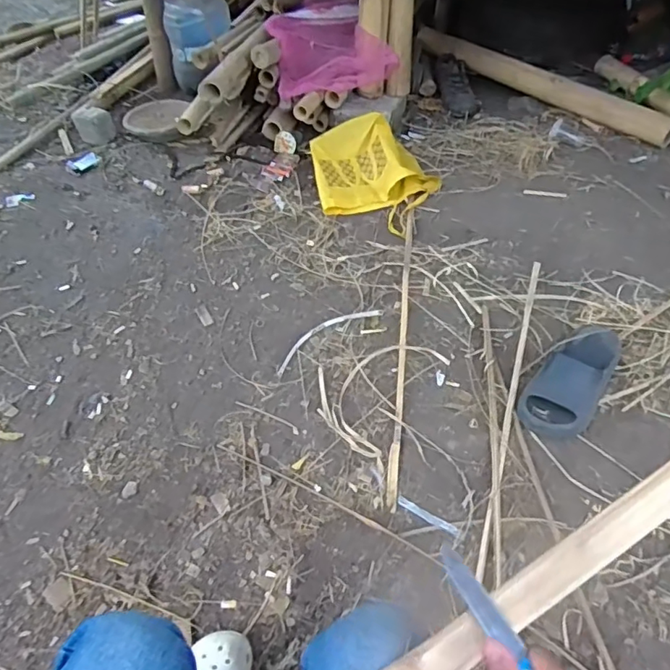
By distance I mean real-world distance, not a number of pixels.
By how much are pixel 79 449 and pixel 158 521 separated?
0.229 meters

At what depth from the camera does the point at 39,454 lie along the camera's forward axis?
1013 millimetres

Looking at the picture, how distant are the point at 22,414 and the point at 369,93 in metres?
1.333

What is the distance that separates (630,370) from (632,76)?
1143 mm

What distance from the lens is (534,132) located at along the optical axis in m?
1.619

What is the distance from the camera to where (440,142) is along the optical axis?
1676mm

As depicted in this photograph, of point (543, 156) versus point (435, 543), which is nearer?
point (435, 543)

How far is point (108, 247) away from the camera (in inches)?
55.59

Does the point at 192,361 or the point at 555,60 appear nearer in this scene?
the point at 192,361

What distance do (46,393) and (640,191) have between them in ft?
5.032

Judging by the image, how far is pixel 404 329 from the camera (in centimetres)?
117.7

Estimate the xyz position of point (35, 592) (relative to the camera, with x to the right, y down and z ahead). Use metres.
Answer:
(-0.482, 0.413, 0.857)

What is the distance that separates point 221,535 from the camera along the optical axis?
0.916m

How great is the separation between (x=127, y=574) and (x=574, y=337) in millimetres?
949

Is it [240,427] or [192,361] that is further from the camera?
[192,361]

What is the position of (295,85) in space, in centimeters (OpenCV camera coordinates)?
(-12.4, -78.5, 164.7)

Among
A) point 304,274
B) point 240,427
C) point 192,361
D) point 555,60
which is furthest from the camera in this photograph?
point 555,60

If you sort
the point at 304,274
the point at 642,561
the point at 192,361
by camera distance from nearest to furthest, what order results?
the point at 642,561 → the point at 192,361 → the point at 304,274

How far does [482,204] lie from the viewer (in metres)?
1.453

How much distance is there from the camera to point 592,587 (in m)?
0.831

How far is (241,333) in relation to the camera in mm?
1221

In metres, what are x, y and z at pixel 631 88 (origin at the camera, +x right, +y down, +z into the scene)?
(0.938, -0.782, 1.665)

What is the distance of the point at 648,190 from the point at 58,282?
1544mm
